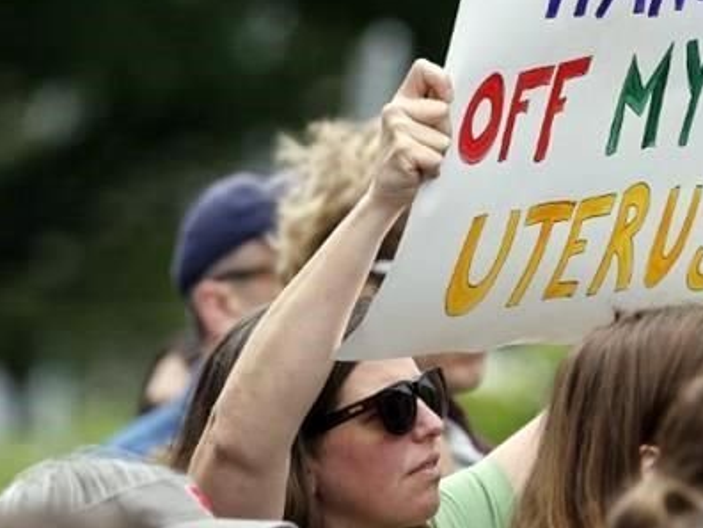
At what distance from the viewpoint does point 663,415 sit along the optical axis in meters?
10.8

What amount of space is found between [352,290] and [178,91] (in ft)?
135

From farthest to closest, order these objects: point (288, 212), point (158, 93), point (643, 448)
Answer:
point (158, 93), point (288, 212), point (643, 448)

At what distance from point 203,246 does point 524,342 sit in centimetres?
432

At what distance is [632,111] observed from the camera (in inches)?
464

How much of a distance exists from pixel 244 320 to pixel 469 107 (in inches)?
41.2

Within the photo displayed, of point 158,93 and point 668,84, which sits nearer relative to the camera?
point 668,84

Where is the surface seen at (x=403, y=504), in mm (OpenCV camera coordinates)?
(82, 374, 11365)

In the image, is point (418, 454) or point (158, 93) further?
point (158, 93)

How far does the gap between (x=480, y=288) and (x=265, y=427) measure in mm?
662

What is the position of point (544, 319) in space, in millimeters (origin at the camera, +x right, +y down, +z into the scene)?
(312, 89, 11778)

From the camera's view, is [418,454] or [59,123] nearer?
[418,454]

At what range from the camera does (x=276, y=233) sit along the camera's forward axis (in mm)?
15871

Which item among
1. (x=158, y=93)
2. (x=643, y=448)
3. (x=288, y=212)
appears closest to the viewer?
(x=643, y=448)

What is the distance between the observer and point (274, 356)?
35.6 ft

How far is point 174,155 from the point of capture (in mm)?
55182

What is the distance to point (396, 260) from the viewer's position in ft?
36.5

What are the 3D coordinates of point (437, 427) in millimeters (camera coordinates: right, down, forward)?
(137, 261, 11607)

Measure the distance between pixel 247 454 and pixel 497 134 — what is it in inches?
28.3

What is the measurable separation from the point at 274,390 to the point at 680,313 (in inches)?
24.7

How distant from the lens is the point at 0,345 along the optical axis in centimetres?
5528

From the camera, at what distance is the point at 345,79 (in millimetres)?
55106

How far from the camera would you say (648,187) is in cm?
1184
